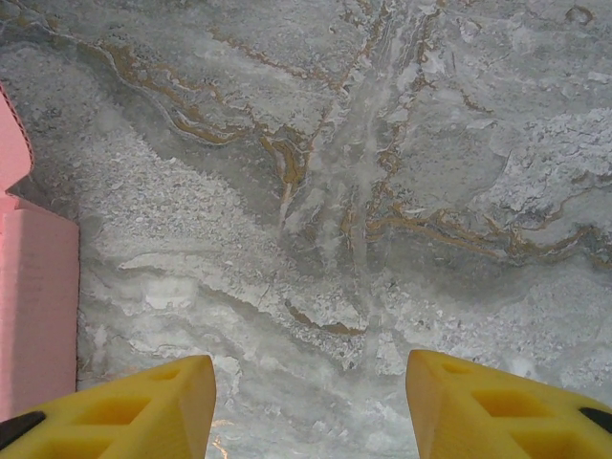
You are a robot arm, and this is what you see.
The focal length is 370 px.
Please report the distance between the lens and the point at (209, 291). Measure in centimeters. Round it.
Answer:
18 centimeters, roughly.
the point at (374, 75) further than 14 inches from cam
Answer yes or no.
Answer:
no
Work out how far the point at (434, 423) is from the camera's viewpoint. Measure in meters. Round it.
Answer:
It's roughly 0.08 meters from the lens.
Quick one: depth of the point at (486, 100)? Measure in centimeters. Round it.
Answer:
The camera is 19 centimeters from the point at (486, 100).
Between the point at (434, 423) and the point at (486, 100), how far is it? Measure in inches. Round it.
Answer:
My estimate is 7 inches.
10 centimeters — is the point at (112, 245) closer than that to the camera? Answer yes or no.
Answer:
no
